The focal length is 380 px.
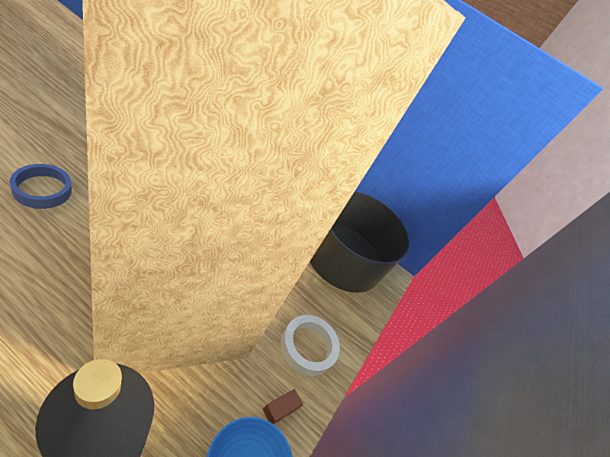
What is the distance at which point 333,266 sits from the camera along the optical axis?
2.583 feet

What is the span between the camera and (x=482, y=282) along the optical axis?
2515mm

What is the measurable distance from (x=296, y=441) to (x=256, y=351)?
153 mm

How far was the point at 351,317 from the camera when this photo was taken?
783mm

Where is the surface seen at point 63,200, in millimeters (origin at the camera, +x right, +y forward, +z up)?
(-444, 707, 51)

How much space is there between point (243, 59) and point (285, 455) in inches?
21.00

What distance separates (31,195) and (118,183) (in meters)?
0.511

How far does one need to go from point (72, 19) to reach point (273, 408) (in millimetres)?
1202

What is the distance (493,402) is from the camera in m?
0.514

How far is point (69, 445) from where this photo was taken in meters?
0.285

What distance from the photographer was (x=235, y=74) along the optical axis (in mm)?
245

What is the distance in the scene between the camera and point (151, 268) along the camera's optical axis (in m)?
0.379

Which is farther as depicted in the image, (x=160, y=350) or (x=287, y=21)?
(x=160, y=350)

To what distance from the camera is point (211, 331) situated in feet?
1.738

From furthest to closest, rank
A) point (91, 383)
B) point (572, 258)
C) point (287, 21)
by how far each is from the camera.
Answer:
point (572, 258) > point (91, 383) > point (287, 21)

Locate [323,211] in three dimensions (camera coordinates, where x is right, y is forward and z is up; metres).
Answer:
(0.019, 0.387, 0.017)

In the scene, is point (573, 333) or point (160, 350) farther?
point (160, 350)

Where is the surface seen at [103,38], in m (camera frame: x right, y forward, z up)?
(-0.109, 0.207, 0.103)

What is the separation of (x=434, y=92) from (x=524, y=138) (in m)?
0.191

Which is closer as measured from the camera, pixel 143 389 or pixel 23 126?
pixel 143 389

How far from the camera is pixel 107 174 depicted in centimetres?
27.7

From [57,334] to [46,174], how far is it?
1.096 ft

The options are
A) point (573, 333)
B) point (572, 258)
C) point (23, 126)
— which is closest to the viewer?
point (573, 333)
